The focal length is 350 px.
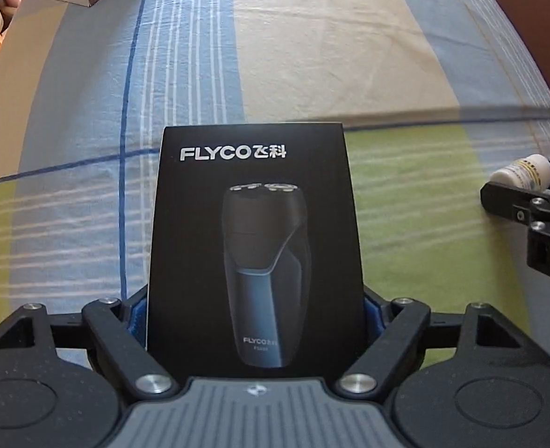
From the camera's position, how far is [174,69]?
199 millimetres

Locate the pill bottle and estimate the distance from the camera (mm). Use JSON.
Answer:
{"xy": [522, 172], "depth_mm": 164}

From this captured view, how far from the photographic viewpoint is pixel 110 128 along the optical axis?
18.5 cm

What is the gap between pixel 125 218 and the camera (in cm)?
17.0

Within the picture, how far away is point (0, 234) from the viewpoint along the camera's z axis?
161 millimetres

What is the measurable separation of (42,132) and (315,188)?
176 millimetres

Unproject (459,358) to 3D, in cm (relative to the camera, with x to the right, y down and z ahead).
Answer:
(4.1, 3.0, 6.6)

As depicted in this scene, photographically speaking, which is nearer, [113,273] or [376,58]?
[113,273]

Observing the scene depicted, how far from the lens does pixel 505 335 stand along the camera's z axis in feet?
0.247

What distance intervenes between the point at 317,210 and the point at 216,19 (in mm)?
173

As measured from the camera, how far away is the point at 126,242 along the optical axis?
0.166 m

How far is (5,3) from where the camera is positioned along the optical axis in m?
0.863

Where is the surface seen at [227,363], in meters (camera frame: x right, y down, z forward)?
(-0.015, 0.047, 0.110)

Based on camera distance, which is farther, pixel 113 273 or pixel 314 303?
pixel 113 273

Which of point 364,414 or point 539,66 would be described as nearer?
point 364,414

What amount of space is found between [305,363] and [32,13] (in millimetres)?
341

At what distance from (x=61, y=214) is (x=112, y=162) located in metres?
0.042

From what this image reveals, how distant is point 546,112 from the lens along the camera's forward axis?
0.212 m

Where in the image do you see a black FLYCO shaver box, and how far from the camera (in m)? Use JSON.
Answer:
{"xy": [256, 247], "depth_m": 0.121}
